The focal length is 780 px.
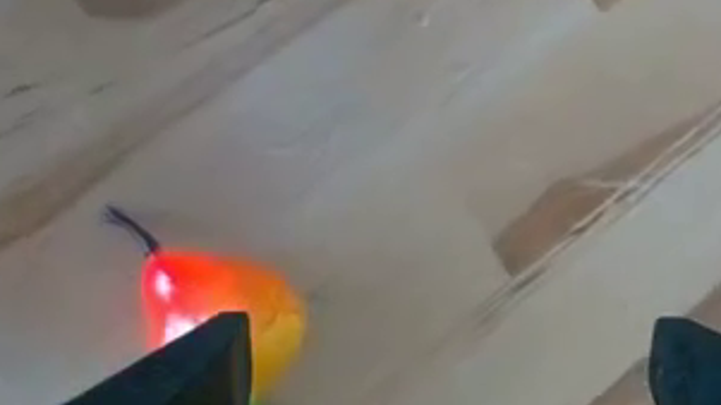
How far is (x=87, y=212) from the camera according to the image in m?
0.165

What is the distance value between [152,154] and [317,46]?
0.148 feet

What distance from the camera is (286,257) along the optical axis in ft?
0.589

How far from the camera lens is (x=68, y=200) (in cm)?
16.3

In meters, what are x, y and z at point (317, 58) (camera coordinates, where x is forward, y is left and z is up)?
(0.181, 0.010, 0.033)

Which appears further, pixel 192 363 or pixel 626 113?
pixel 626 113

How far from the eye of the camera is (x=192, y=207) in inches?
6.78

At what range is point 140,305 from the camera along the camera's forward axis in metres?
0.169

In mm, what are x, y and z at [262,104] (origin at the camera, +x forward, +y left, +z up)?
(177, 22, 22)

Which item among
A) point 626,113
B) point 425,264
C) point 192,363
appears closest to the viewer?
point 192,363

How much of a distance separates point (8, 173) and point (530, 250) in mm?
125

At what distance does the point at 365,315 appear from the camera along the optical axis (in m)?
0.187

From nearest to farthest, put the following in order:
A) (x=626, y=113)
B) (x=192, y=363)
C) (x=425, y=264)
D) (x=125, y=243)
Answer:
(x=192, y=363)
(x=125, y=243)
(x=425, y=264)
(x=626, y=113)

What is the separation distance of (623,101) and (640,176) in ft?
0.070

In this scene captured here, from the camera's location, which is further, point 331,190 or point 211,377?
point 331,190

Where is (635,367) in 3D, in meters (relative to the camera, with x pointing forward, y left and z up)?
(0.215, -0.077, -0.047)

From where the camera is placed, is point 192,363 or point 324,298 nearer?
point 192,363

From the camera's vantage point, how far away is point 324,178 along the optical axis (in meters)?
0.183

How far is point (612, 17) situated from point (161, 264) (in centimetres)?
13.5

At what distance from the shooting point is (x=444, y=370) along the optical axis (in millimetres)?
194

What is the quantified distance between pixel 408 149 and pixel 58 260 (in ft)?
0.273

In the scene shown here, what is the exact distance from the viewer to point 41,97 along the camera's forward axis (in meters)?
0.161
